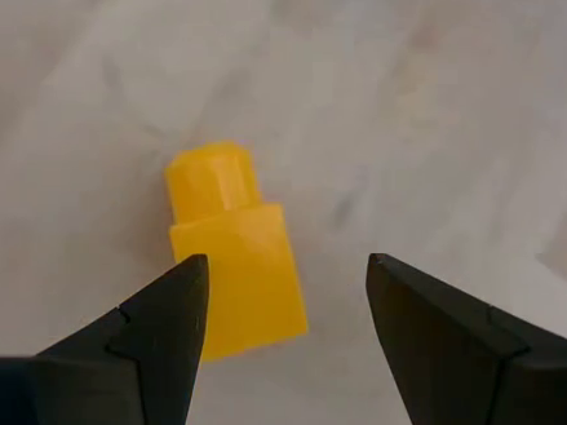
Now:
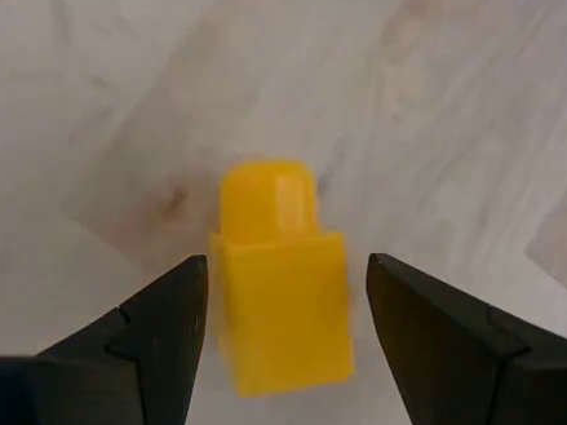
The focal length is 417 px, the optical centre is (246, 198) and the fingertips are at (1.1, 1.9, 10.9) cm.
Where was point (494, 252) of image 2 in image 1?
[506, 258]
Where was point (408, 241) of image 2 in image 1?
[426, 252]
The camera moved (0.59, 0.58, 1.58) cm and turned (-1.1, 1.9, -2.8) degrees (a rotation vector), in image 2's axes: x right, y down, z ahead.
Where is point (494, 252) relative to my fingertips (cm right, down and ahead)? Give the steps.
Match in image 1: (506, 258)
Lens distortion: small, but there's too little parallax to triangulate reliably
Depth by eye ≈ 14.9 cm
Right of the camera = (x − centre x) × depth / focal length = (494 − 246) × 14.9 / 417 = 8.9 cm
Down from the camera = (y − centre y) × depth / focal length = (252 − 198) × 14.9 / 417 = 1.9 cm
From the fingertips = (right, down, depth) − fingertips = (8.9, 1.9, 14.9) − (1.1, 1.9, 10.9) = (7.8, 0.0, 4.0) cm
Between the fingers? no
